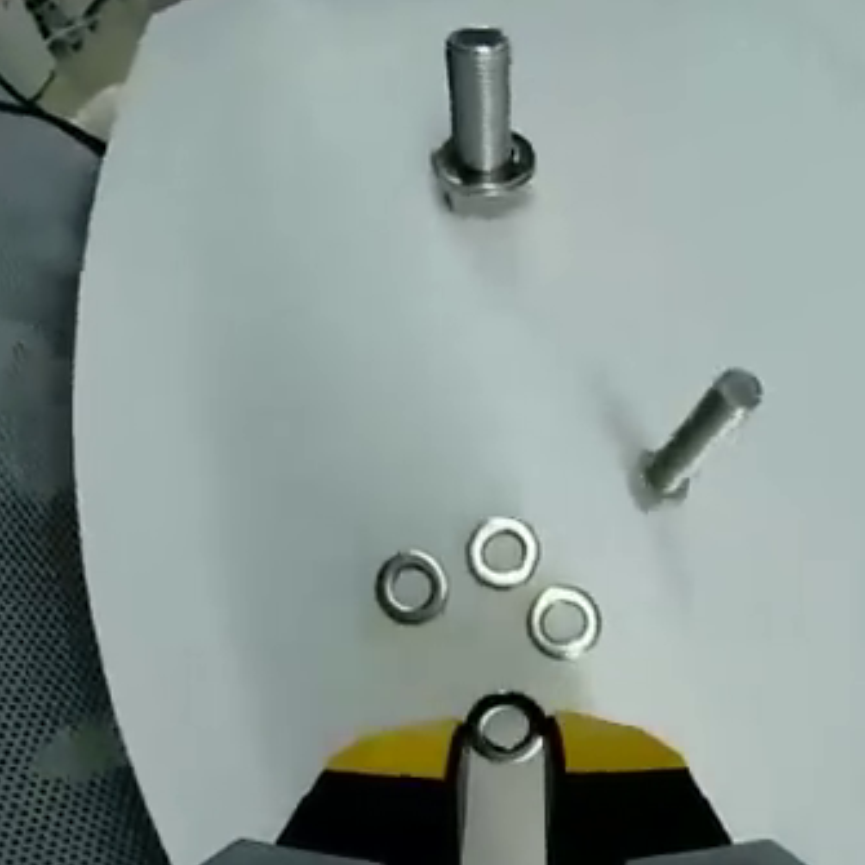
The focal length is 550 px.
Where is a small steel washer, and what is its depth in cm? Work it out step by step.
Position in the image: (502, 528)
Endpoints: (468, 552), (538, 552)
Size in the image = 538 - 468 = 70 px
True size ≈ 1.9 cm
Depth = focal length · true size / size in the image = 550 · 1.9 / 70 = 14.9 cm
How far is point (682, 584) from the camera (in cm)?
14.1
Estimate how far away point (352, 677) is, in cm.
13.8
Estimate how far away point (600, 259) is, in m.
0.174
